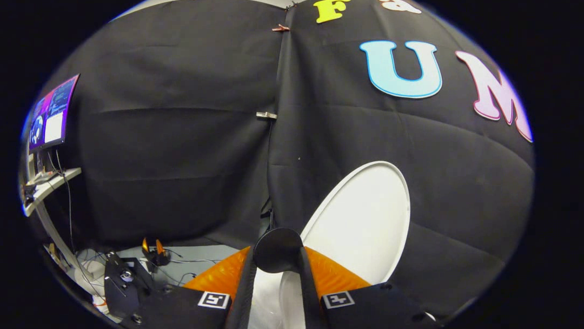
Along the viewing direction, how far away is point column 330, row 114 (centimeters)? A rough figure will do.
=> 80 cm
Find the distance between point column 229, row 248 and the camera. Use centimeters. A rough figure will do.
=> 103 cm
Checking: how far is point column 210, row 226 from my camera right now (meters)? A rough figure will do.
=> 0.96 m
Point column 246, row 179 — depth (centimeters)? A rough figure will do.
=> 101 cm
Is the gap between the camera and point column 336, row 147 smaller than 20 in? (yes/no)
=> no
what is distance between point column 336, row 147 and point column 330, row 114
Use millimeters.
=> 180 mm
